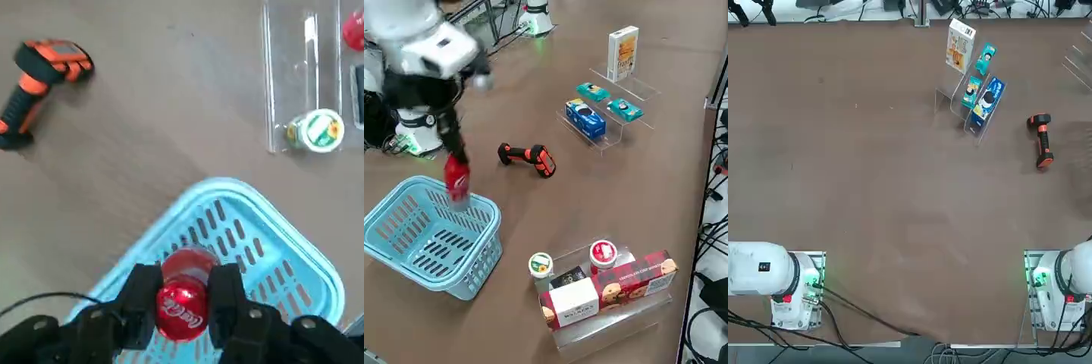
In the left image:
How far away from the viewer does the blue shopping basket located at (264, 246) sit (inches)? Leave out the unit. 19.9
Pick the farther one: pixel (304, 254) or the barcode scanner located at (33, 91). barcode scanner located at (33, 91)
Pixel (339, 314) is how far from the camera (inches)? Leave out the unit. 12.6
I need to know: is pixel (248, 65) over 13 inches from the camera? Yes.
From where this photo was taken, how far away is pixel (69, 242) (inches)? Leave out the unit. 21.8
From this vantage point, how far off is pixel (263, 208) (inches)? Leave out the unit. 12.5
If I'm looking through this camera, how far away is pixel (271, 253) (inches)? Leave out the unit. 19.9
